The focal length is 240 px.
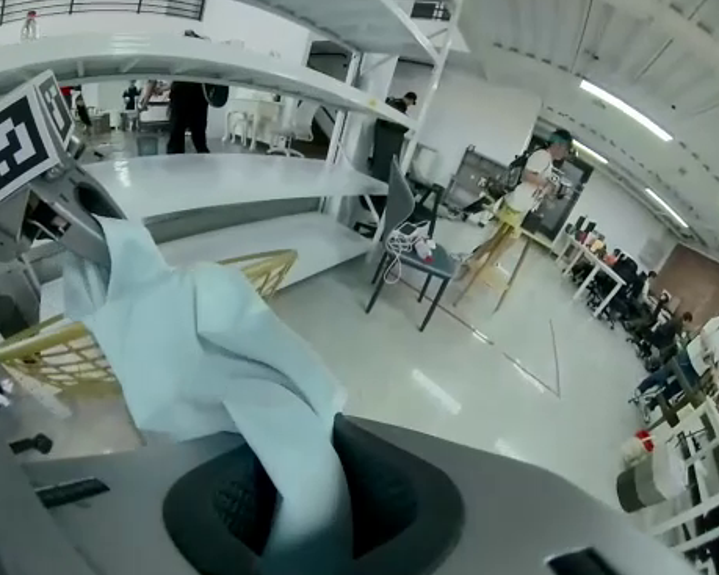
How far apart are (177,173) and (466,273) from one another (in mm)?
2355

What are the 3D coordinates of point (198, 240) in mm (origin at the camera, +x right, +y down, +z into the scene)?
(-884, -271, 1114)

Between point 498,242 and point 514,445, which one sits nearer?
point 514,445

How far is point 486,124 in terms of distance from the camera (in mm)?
3908

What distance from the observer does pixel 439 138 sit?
4381 mm

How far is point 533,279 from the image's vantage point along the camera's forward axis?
10.242 feet

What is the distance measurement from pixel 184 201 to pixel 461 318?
5.678ft

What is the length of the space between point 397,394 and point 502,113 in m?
5.320

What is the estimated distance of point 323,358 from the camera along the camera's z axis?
3.399 feet

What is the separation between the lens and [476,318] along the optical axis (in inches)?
68.58

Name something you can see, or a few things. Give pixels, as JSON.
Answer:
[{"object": "cloth", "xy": [290, 473]}]

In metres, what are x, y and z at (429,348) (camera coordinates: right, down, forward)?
(0.405, 0.343, 1.316)

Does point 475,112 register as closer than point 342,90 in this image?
No

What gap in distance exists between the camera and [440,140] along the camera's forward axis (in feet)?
14.395

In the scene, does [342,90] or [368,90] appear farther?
[368,90]

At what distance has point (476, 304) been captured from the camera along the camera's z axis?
191.8 cm

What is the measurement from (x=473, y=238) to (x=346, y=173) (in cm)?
297.9

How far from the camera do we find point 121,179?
49.3 centimetres
